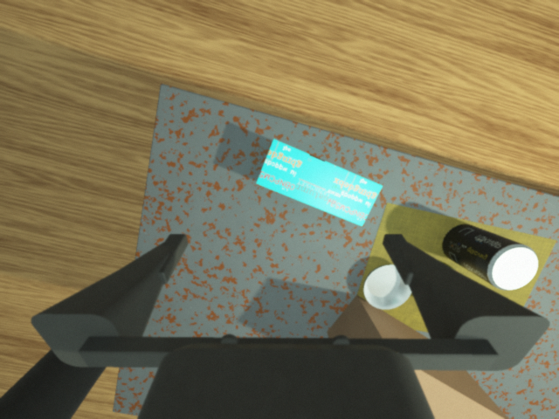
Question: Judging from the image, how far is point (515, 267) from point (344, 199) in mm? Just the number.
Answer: 265

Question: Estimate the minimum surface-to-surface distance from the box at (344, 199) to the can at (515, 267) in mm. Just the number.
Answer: 178

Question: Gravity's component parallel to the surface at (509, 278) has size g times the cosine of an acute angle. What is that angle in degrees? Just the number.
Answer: 90

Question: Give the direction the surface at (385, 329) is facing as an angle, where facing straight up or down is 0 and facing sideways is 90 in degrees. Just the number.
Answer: 90

